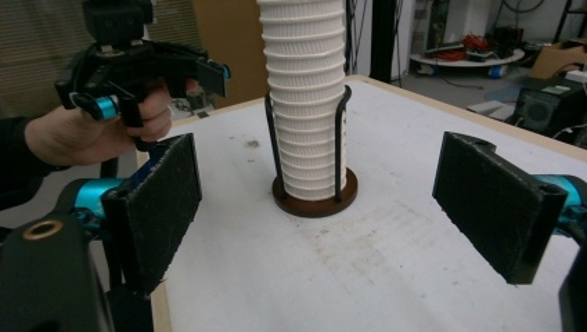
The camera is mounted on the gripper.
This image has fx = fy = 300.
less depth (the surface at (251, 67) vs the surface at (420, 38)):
The surface at (251, 67).
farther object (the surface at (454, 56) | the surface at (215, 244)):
The surface at (454, 56).
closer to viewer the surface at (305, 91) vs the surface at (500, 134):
The surface at (305, 91).
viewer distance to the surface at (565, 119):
1.4 m.
